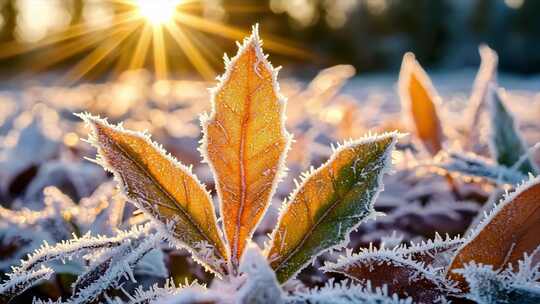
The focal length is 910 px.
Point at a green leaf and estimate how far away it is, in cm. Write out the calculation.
Pixel: (330, 204)
Endpoints: (274, 269), (391, 133)
Size in the image = sqrt((391 - 274)^2 + (269 - 133)^2) = 179 px
True size: about 4.5 cm
Distance = focal length * true size / size in the image = 910 * 4.5 / 179 = 22.9 cm
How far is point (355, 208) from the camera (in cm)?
22.7
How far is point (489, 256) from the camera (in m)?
0.223
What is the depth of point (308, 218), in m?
0.230
